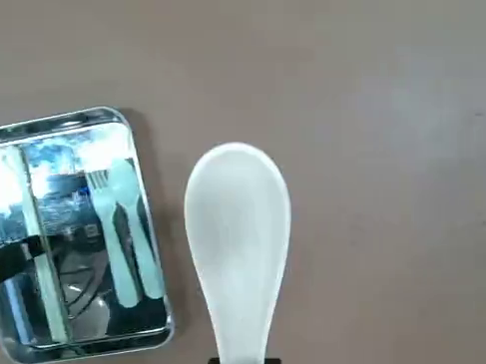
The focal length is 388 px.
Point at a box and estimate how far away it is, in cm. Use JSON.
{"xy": [48, 122], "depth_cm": 39.8}
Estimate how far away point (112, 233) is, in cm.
42.4
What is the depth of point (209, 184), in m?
0.140
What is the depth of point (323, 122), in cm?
39.9
